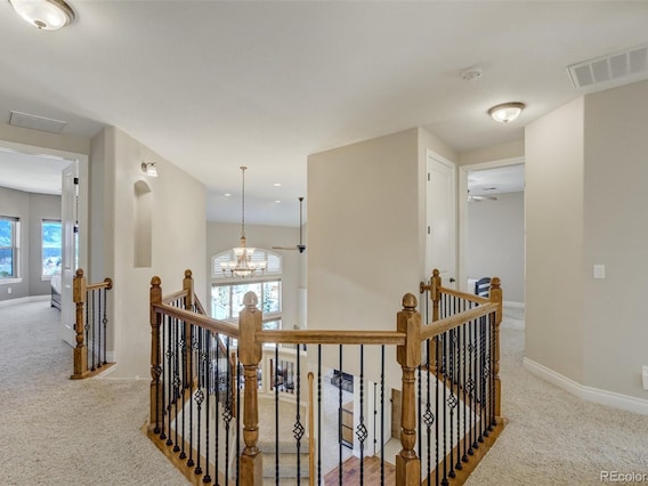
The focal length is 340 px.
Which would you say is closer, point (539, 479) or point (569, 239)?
point (539, 479)

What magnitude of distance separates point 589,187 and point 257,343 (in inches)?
122

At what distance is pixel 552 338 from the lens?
3.41m

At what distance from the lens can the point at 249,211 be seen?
987 centimetres

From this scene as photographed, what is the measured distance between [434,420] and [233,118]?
125 inches

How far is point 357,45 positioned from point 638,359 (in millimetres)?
3235

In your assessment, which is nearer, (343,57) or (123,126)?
(343,57)

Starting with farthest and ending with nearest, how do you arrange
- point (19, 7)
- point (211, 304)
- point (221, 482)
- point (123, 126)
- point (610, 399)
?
point (211, 304), point (123, 126), point (610, 399), point (221, 482), point (19, 7)

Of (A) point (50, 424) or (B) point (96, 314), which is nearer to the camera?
(A) point (50, 424)

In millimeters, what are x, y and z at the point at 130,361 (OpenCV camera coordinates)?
(-2290, 1395, 3972)

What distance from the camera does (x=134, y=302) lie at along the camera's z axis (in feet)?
13.4

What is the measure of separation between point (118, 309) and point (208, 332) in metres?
2.34

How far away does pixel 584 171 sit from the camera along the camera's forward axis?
3084mm

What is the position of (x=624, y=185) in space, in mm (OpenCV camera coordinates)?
(2435, -468, 2911)

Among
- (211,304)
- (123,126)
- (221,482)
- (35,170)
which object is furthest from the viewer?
(211,304)

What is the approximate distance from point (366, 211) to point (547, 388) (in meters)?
2.53

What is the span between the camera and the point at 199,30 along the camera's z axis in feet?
6.81

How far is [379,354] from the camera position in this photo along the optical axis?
4.17 m

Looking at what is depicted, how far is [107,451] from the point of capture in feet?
6.94

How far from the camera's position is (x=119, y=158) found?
3747mm

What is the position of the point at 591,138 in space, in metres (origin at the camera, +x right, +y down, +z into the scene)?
(2.28, -0.89, 3.05)

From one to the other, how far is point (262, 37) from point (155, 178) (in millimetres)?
3267

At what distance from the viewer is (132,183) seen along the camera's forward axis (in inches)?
160
